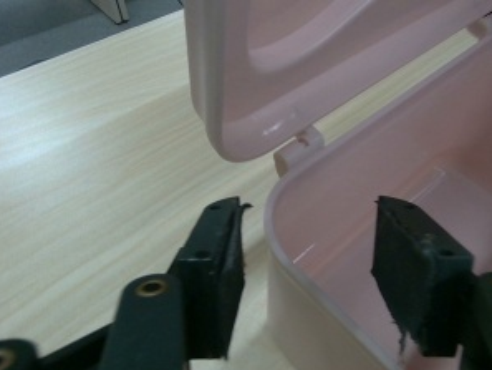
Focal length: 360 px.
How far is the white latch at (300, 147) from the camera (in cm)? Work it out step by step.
Physical span ≈ 2.2 cm
Edges: (275, 165), (320, 134)
Apparent span = sqrt((320 - 275)^2 + (165 - 134)^2) = 55 px
Distance from the camera = focal length * physical span / apparent span = 360 * 2.2 / 55 = 14.4 cm
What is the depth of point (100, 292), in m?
0.230
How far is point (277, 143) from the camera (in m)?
0.131
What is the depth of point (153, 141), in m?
0.305
